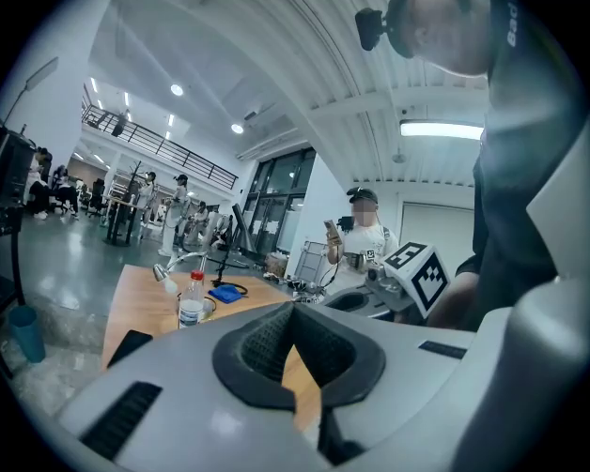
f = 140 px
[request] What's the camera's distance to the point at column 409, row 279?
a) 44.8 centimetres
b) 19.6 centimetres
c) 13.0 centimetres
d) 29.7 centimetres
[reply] c)
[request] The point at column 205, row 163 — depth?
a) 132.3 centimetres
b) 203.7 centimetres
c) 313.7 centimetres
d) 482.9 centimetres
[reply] d)
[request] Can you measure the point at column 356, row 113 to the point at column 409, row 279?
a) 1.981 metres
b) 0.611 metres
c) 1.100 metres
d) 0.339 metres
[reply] a)
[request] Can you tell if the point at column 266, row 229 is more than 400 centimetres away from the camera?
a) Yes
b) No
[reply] a)
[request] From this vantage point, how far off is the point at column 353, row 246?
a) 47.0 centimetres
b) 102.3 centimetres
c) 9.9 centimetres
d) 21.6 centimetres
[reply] b)
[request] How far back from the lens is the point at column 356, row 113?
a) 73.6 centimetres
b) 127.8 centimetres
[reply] b)
